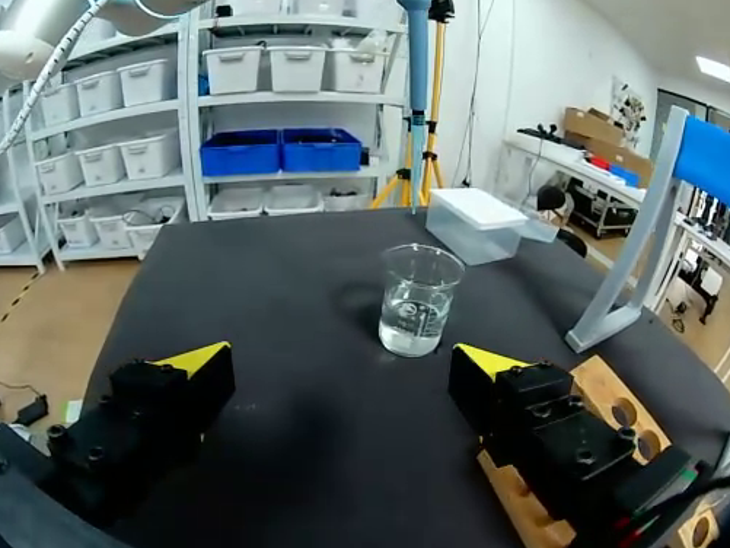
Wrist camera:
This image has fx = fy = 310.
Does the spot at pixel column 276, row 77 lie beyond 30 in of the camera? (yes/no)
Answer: Yes
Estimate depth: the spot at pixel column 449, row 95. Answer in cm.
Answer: About 202.1 cm
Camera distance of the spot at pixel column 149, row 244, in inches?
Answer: About 53.6 in
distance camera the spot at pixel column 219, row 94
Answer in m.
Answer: About 1.189 m
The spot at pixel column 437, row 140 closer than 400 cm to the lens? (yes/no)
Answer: Yes
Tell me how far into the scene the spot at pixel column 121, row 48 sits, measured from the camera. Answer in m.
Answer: About 0.970 m
